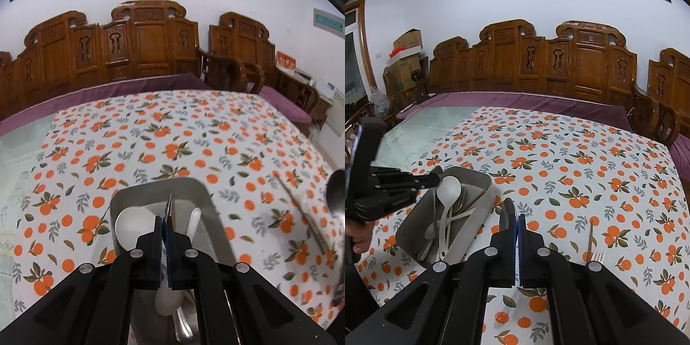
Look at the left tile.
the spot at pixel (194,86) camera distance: 90.3cm.
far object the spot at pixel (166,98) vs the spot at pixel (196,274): The spot at pixel (166,98).
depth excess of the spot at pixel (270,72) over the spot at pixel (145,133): 76.3cm.
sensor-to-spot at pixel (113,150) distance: 32.3cm.
